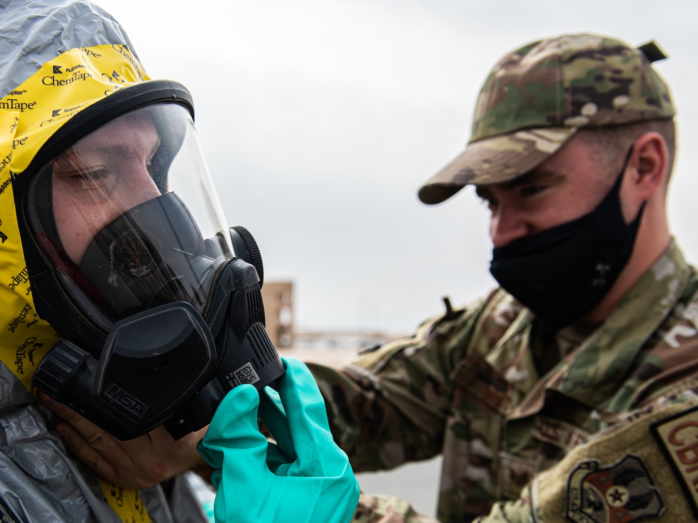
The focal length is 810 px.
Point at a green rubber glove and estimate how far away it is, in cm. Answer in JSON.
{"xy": [281, 477], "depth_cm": 49.1}
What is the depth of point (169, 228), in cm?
49.1
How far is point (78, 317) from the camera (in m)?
0.487
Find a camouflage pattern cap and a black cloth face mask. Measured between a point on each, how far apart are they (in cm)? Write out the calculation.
Camouflage pattern cap: at (551, 107), depth ~ 80.0 cm
Black cloth face mask: at (568, 263), depth ~ 78.0 cm
Offset in the image plane ~ 15.7 cm
Depth offset = 80.0 - 78.0 = 2.0 cm
Straight-line distance = sqrt(offset in the image plane**2 + depth offset**2) = sqrt(15.7**2 + 2.0**2) = 15.8 cm
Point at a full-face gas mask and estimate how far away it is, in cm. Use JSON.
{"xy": [140, 269], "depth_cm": 48.7}
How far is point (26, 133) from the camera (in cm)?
46.7
